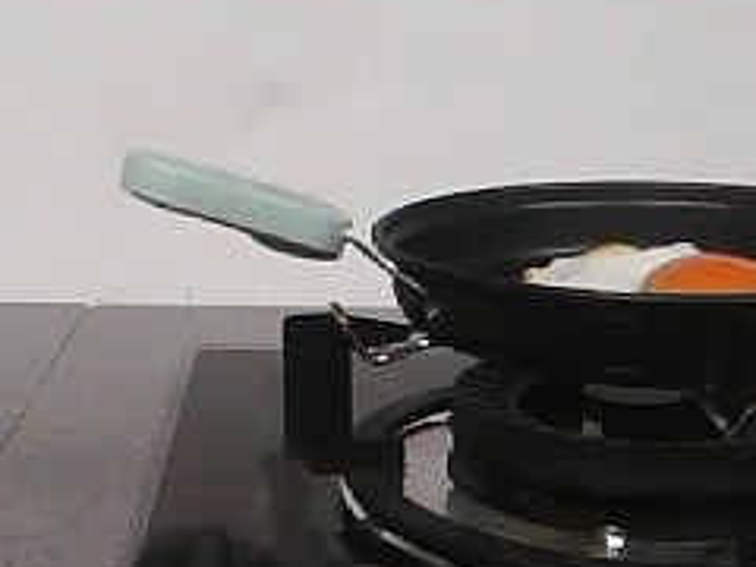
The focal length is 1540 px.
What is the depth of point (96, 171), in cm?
75.0
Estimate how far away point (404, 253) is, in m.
0.431
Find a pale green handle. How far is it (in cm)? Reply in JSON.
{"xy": [310, 231], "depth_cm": 41.0}
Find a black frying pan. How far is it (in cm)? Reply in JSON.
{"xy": [508, 225], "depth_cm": 52.6}
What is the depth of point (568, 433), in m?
0.440
